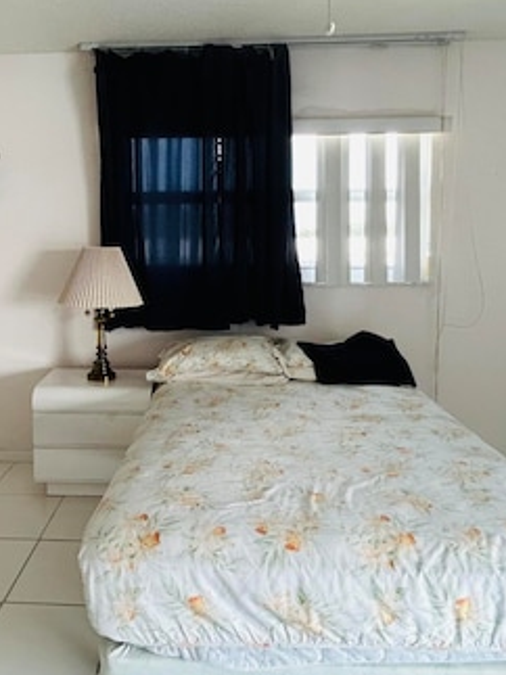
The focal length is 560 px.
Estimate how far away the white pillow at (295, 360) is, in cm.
279.5
